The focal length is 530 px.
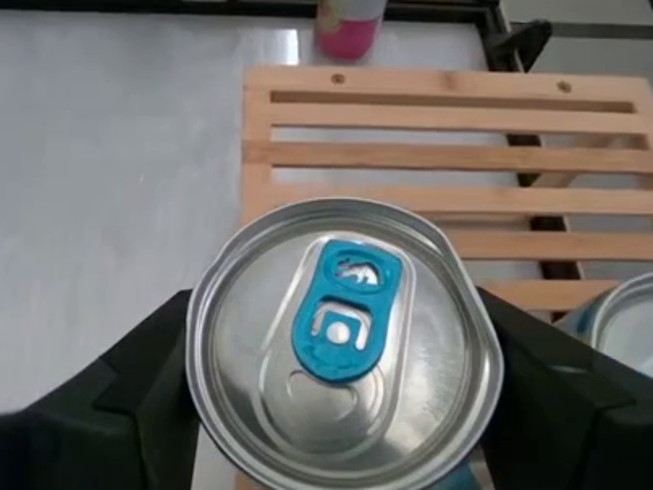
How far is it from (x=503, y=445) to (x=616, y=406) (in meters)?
0.022

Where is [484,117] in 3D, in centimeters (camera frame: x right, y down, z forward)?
(9.2, -7.5, 31.7)

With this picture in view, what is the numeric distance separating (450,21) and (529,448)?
59.5cm

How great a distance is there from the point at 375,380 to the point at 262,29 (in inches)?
21.49

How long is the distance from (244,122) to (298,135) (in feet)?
0.106

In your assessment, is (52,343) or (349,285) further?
(52,343)

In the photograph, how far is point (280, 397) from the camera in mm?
86

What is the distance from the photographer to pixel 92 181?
17.92 inches

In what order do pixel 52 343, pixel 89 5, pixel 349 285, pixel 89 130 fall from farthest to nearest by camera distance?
pixel 89 5, pixel 89 130, pixel 52 343, pixel 349 285

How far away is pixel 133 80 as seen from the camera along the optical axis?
511 millimetres

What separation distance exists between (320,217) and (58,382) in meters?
0.360

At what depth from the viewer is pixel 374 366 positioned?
88 millimetres

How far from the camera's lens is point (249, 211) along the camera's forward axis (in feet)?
0.890

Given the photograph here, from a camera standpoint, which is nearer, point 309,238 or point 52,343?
point 309,238

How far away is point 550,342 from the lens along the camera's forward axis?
86 millimetres

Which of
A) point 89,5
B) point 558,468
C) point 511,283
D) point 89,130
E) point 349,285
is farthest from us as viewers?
point 89,5

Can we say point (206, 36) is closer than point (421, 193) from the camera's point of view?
No

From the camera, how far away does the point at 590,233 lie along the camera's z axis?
0.292m

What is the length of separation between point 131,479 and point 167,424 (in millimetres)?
12

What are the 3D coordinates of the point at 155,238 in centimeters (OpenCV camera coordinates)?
(-14.6, -0.6, 44.0)

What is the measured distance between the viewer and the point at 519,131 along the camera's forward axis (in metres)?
0.316

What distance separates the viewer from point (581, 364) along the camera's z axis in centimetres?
7.9

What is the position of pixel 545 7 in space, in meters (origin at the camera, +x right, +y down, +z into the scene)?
(0.738, -0.807, 1.837)
